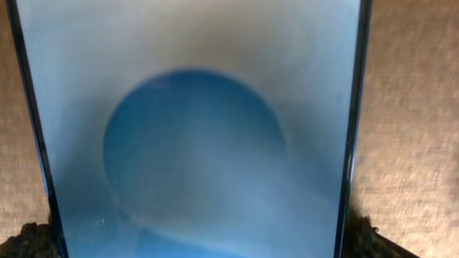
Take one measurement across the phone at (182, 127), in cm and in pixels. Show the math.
Physical size: about 7.9 cm
Endpoints: (34, 127), (356, 127)
Size in pixels = 356 - 34 = 322 px
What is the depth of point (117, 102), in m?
0.077
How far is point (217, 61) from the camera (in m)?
0.074
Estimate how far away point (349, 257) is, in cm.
9.5
